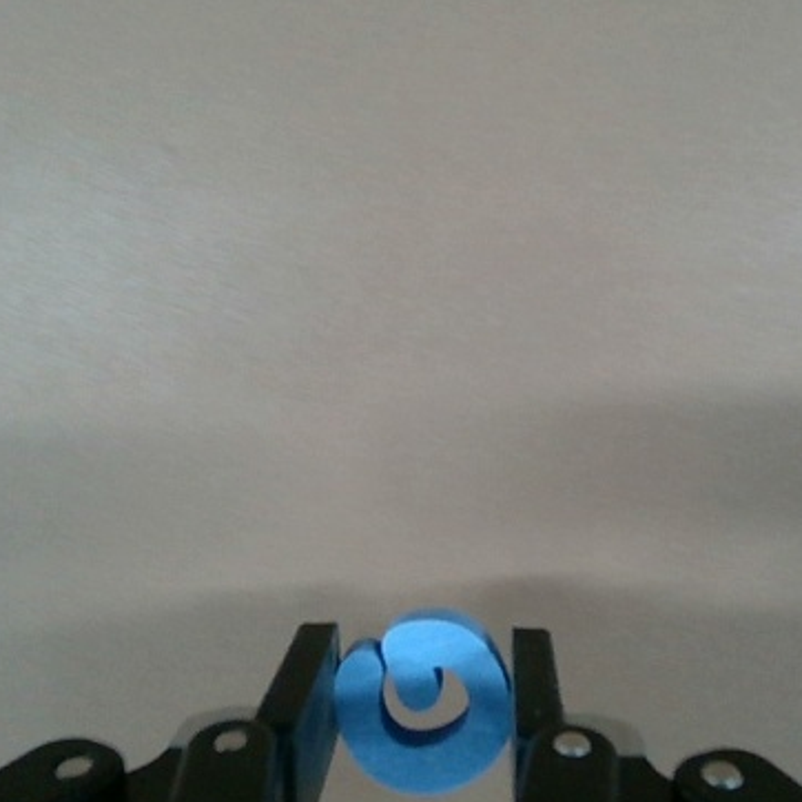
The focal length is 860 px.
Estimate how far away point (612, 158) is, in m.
0.208
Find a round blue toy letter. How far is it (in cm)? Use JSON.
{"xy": [433, 761], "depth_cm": 15.0}
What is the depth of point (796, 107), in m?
0.209
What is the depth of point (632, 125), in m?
0.208
